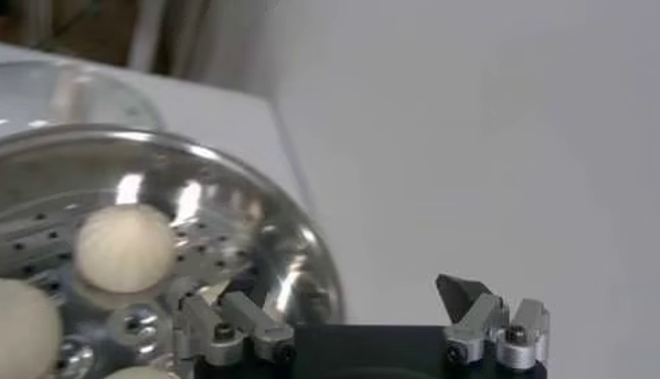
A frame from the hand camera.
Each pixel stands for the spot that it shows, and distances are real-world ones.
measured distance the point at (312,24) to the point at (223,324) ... 29.0 inches
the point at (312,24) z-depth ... 31.6 inches
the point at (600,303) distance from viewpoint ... 13.3 inches
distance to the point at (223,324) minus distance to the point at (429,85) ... -14.6 inches
